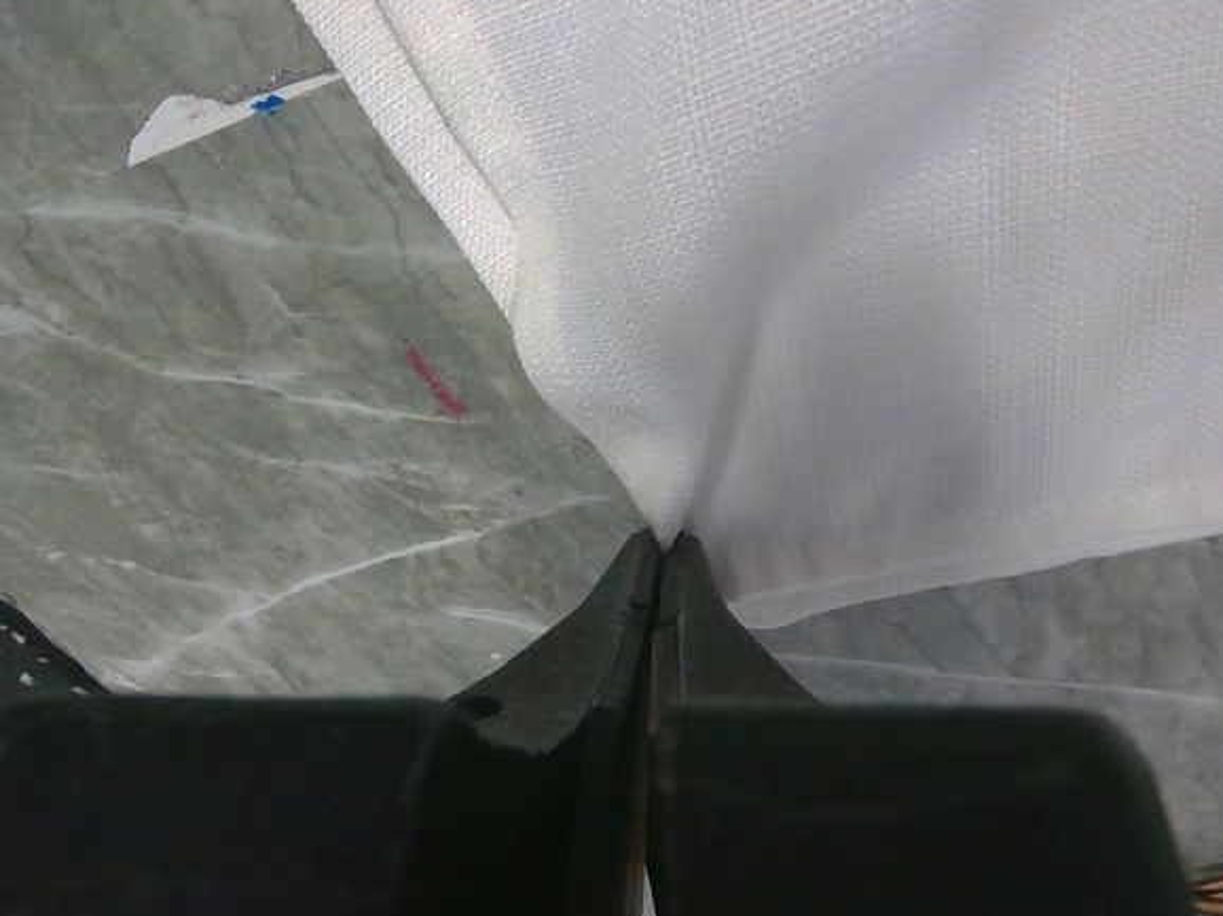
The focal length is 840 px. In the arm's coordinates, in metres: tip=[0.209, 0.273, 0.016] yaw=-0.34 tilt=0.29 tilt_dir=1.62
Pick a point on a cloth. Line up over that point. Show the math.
Cloth: at (927, 267)
Where the gripper would land: (667, 537)
Error right in the image ≈ 0.038 m
Error up in the image ≈ 0.054 m
Image right, in the arm's axes = (cos(yaw), sin(yaw)) = (cos(-0.34), sin(-0.34)) = (0.943, -0.333)
Image up, in the arm's axes = (-sin(yaw), cos(yaw)) = (0.333, 0.943)
Move = error right × image right + error up × image up = 0.038 × (0.943, -0.333) + 0.054 × (0.333, 0.943) = (0.054, 0.038) m
Target = tip + move = (0.209, 0.273) + (0.054, 0.038) = (0.263, 0.311) m
Distance to move = √(0.054² + 0.038²) = 0.066 m
Already lined up (within 0.02 m)? 0.066 ≥ 0.02, so no
